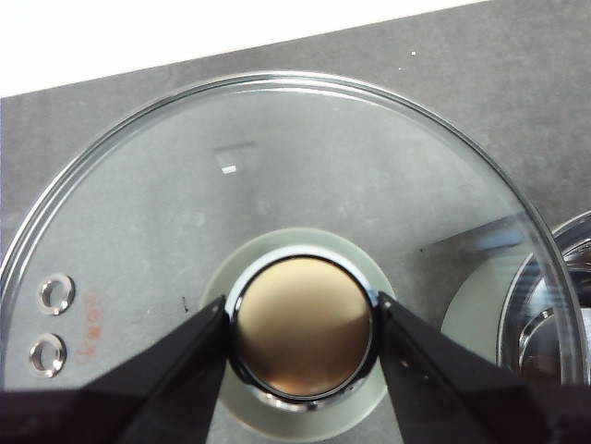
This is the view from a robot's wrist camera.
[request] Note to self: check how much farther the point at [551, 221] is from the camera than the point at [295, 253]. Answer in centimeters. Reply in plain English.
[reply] by 31.4 cm
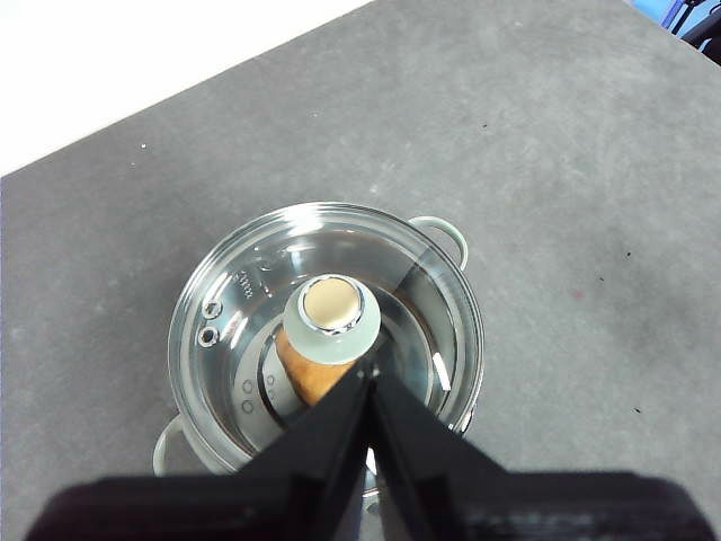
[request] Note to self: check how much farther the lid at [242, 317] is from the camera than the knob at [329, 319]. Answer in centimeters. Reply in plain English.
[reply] by 10.9 cm
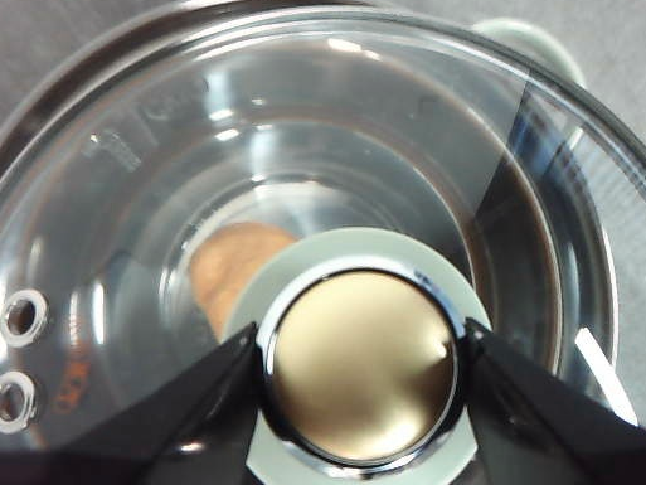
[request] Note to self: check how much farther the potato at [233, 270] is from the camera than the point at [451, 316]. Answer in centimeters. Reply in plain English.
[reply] by 13.4 cm
